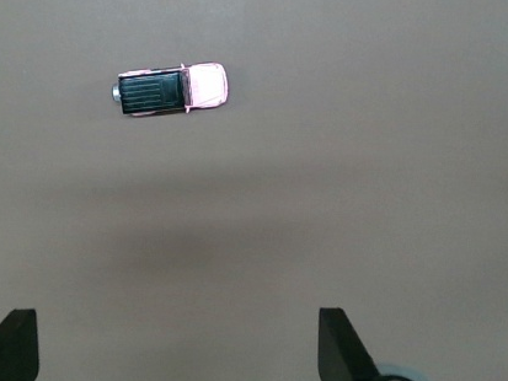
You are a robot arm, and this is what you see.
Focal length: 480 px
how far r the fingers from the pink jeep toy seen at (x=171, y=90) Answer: About 393 millimetres
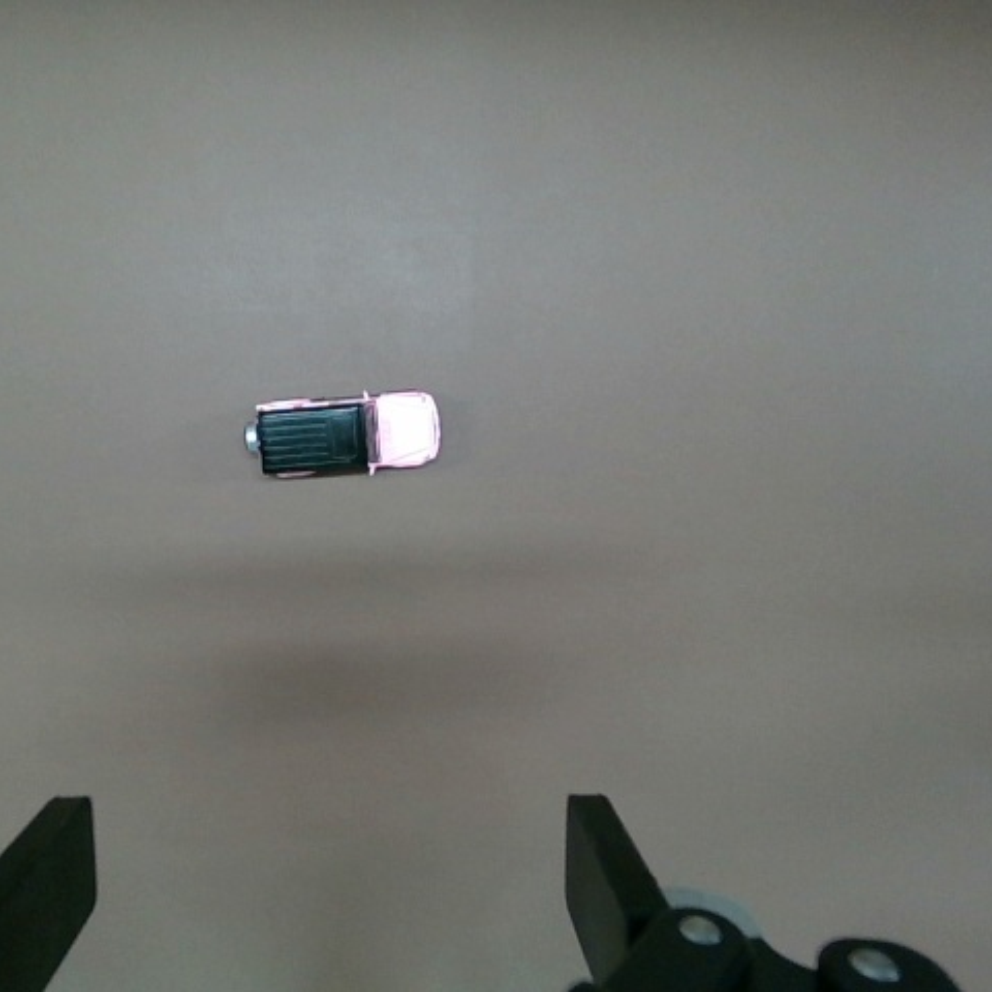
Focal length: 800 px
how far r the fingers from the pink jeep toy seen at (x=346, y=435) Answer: About 387 millimetres
